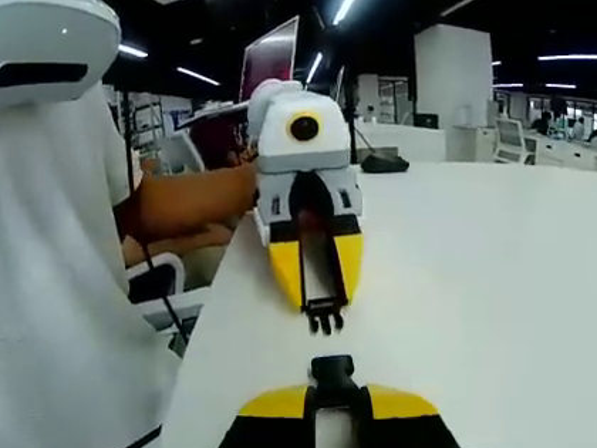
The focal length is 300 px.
Q1. The white table at (555, 332) or the surface at (546, 94), farther from camera?
A1. surface at (546, 94)

Q2. need distance the surface at (341, 356) to the white table at (555, 332)
I need it in cm.
A2. 13.5

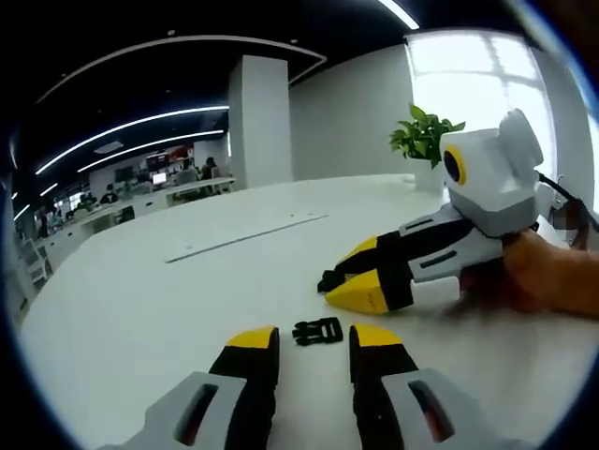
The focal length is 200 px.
Q3. The potted plant at (426, 141) or the surface at (211, 110), farther from camera?
A3. surface at (211, 110)

Q4. need distance the surface at (241, 69) to the potted plant at (426, 141)
I need it in cm.
A4. 298.6

